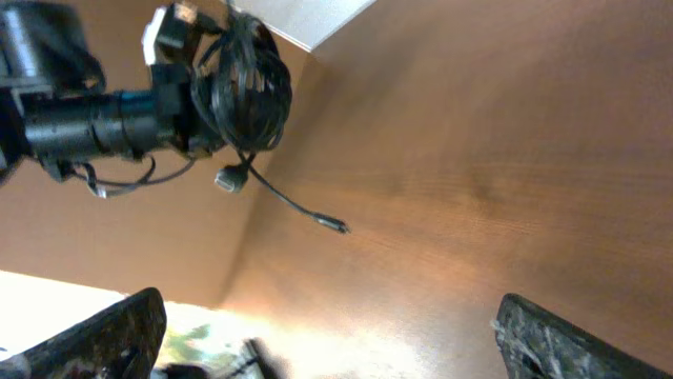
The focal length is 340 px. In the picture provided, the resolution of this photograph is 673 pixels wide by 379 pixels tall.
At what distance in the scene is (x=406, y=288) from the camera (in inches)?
13.96

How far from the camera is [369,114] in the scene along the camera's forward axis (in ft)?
1.852

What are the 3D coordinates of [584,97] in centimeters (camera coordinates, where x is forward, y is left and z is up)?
(26.0, -19.3, 7.0)

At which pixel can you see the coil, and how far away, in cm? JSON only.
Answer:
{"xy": [247, 90], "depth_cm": 25.2}

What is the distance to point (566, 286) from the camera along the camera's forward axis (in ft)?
0.744

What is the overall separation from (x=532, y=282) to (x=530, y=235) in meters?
0.036

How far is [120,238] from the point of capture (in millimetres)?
840

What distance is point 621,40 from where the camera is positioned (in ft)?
0.824

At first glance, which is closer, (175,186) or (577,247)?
(577,247)

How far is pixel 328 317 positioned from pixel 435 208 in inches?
8.57

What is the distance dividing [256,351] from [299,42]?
32.80 inches

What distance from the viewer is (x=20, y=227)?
75.1 centimetres

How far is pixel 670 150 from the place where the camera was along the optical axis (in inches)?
8.03

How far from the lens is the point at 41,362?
2.27 inches

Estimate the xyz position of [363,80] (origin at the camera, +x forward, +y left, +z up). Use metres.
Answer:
(0.634, -0.055, 0.200)

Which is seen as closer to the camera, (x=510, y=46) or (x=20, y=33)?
(x=20, y=33)

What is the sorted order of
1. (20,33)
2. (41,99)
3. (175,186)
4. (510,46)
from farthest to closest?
(175,186) > (510,46) > (41,99) > (20,33)

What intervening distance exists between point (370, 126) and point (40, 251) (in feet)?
2.610
